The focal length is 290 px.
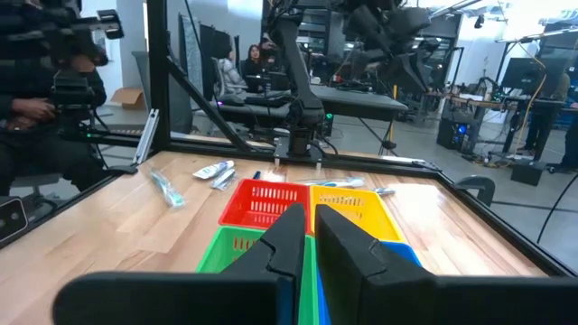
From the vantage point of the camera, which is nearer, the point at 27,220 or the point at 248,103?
the point at 27,220

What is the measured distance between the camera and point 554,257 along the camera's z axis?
0.427 m

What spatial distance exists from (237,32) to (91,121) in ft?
11.793

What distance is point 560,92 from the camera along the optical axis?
11.497ft

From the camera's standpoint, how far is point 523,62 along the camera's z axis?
3.711m

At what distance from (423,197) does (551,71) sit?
4302 mm

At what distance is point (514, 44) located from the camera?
3866mm

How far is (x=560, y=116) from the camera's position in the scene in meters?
3.832

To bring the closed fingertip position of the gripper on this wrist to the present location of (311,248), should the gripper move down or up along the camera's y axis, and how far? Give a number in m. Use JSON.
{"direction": "down", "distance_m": 0.075}

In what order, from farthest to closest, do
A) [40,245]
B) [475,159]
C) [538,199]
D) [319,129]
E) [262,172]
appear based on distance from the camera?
[475,159] → [538,199] → [319,129] → [262,172] → [40,245]

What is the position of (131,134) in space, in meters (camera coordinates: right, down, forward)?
(-0.428, -0.082, 0.799)

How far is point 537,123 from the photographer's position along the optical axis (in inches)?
143.52

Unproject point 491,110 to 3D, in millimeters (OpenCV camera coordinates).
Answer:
(2905, -765, 4150)

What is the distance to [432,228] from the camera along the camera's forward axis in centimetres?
50.9

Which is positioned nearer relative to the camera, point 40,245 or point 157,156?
point 40,245

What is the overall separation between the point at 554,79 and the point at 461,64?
3.781 feet

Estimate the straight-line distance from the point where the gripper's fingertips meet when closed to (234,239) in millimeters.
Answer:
256

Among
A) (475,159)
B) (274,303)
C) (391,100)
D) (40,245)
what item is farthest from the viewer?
(475,159)

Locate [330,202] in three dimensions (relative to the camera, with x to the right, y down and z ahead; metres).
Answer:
(0.070, 0.064, 0.493)

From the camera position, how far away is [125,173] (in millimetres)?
601

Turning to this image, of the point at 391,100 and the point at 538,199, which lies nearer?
the point at 391,100

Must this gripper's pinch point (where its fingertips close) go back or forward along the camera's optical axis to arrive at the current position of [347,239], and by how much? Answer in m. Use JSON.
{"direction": "back", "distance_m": 0.033}

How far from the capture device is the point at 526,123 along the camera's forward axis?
3730 millimetres

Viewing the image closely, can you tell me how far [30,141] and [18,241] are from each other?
0.523 metres

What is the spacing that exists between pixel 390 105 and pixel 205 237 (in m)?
0.906

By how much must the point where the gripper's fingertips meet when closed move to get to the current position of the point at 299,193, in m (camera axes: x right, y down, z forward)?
(0.008, 0.030, 0.377)

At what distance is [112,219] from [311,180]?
0.395 meters
